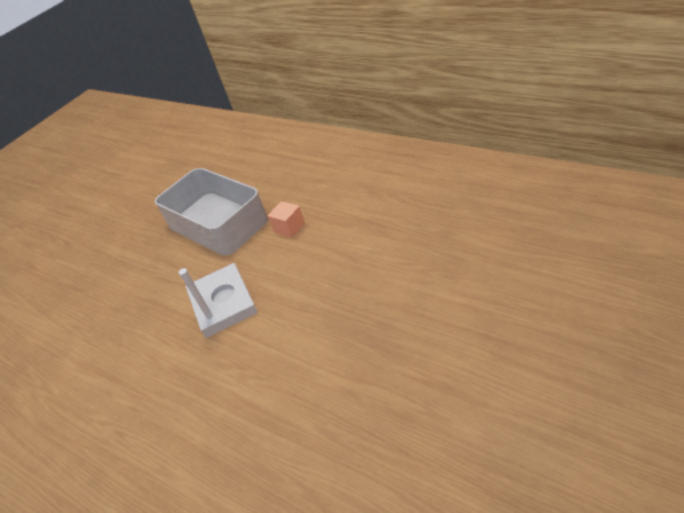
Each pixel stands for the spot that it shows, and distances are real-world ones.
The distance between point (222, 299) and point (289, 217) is 11 cm.
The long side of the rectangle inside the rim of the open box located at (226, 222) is 12 cm.
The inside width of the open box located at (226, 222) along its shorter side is 7 cm.
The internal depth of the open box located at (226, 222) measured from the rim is 4 cm.
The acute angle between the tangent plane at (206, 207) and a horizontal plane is 0°.
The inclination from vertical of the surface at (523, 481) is 90°.
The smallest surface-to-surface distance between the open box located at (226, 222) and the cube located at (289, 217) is 2 cm.
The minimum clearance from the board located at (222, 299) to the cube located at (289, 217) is 6 cm.
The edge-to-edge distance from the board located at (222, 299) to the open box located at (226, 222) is 3 cm.
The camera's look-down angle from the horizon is 43°.
